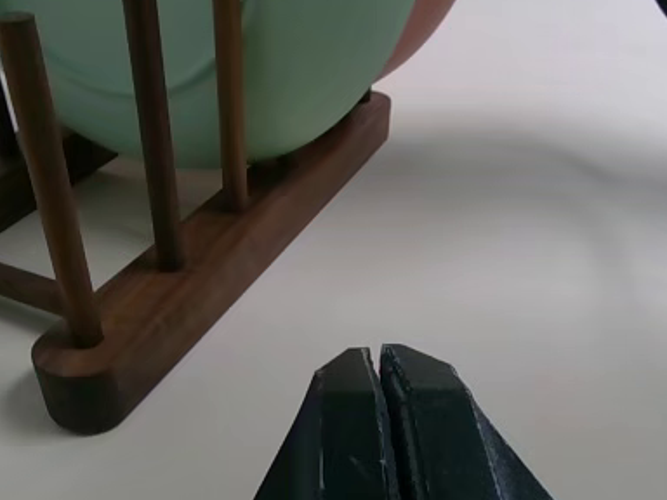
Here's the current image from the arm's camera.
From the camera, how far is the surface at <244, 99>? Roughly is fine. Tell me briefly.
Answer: Its depth is about 21 cm.
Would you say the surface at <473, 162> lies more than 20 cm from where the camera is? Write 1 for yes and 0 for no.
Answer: 1
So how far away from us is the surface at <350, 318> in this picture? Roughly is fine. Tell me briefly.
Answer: Roughly 21 cm from the viewpoint.
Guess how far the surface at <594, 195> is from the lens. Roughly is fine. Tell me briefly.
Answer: It's 28 cm away.
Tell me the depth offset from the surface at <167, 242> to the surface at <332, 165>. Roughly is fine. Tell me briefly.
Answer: Just about 8 cm.
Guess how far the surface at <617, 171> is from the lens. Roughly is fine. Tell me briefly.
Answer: The surface at <617, 171> sits about 30 cm away.
